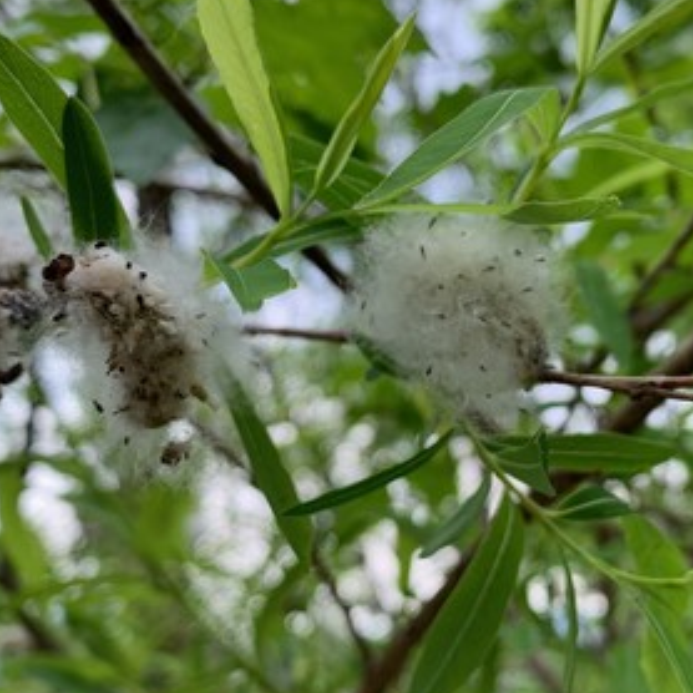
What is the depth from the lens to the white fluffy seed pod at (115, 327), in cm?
16.0
